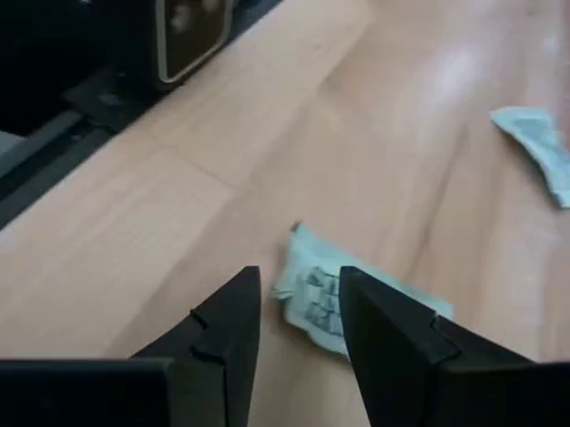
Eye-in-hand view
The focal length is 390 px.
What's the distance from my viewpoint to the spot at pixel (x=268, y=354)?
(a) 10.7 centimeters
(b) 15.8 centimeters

(a) 10.7 centimeters

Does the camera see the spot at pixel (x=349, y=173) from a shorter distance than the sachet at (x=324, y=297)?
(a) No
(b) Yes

(a) No

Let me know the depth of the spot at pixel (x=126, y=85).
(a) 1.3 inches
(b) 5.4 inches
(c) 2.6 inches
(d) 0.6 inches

(b) 5.4 inches

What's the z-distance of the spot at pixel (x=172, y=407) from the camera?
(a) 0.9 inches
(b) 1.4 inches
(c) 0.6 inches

(b) 1.4 inches

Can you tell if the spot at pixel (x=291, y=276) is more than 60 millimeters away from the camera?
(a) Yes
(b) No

(a) Yes

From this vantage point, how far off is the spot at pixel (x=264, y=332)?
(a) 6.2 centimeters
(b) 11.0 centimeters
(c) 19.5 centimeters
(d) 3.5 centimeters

(b) 11.0 centimeters

